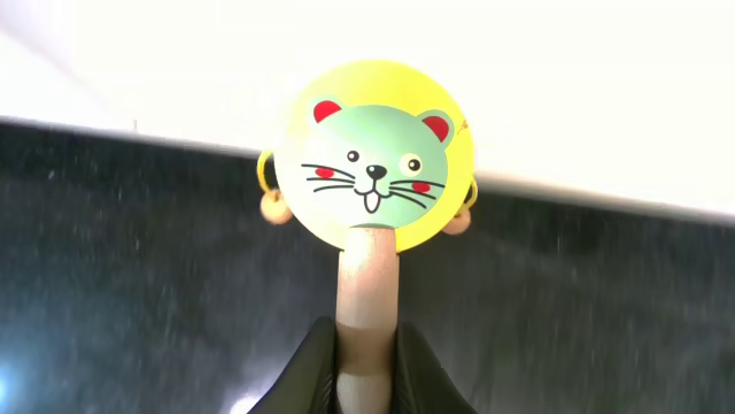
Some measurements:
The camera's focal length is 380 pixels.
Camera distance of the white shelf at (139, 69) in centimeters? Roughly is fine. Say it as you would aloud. sixteen centimetres
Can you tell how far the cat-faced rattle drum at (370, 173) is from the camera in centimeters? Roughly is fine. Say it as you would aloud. nine centimetres
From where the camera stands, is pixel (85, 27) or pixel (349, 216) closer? pixel (349, 216)
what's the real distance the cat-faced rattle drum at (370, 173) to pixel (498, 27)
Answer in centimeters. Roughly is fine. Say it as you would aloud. twelve centimetres
